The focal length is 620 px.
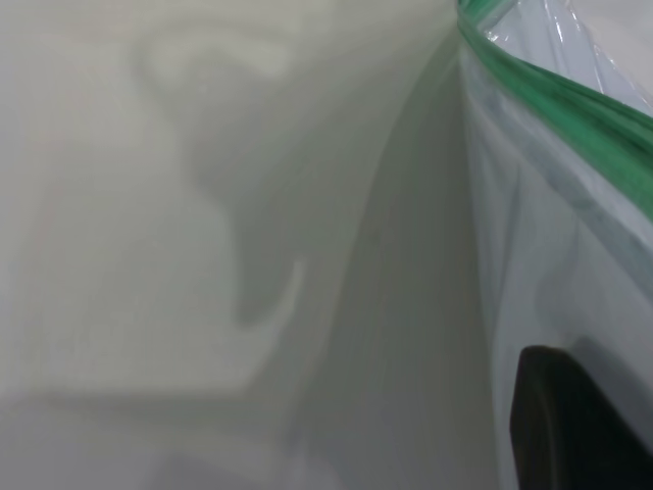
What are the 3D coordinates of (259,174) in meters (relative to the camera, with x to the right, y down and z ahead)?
(-0.031, -0.033, 0.261)

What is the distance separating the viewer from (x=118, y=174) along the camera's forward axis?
0.241 m

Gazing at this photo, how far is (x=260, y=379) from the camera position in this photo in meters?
0.233

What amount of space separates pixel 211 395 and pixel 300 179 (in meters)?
0.097

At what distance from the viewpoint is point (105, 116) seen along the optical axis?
24.7 cm

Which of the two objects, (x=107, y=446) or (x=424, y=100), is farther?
(x=424, y=100)

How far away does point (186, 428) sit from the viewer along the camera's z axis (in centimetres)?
21.9

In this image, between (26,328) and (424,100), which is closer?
(26,328)

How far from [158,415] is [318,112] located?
0.478 feet

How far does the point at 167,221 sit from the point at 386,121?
113 millimetres

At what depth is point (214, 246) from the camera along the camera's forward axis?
24.4 centimetres

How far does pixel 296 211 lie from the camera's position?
0.261 m

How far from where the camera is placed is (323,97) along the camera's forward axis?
285 millimetres

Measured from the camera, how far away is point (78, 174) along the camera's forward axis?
9.31 inches

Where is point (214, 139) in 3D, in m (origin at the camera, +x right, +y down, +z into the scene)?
(-0.049, -0.047, 0.259)

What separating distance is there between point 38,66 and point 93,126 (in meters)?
0.031
